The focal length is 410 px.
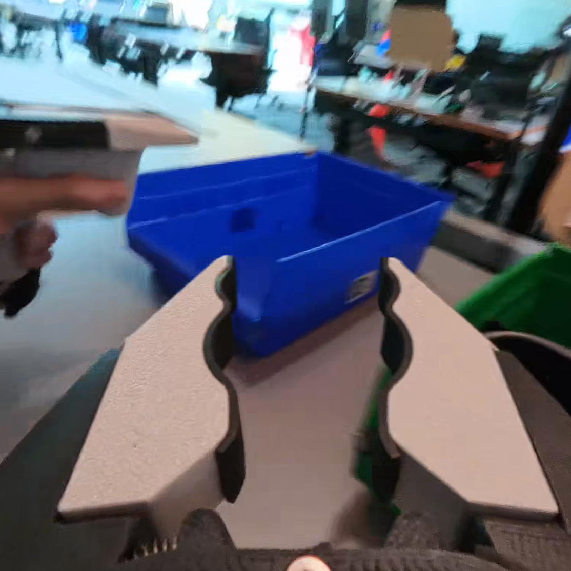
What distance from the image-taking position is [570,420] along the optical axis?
2.81 inches

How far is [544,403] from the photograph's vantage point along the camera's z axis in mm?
75

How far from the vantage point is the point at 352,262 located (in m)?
0.371

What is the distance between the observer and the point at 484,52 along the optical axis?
2.669m

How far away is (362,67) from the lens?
363.1 cm

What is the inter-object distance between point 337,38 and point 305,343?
3.132m

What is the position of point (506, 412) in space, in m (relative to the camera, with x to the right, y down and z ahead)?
(0.042, 0.024, 0.073)

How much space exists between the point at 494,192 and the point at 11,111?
6.387 ft

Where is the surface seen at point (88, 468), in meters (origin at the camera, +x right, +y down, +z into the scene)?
(-0.031, 0.030, 0.068)

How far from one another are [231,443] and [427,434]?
0.112ft

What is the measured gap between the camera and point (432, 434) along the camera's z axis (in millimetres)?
70

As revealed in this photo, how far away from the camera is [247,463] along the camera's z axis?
0.885 feet

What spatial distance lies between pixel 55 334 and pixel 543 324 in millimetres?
448

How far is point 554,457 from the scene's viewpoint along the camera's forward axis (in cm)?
6.5
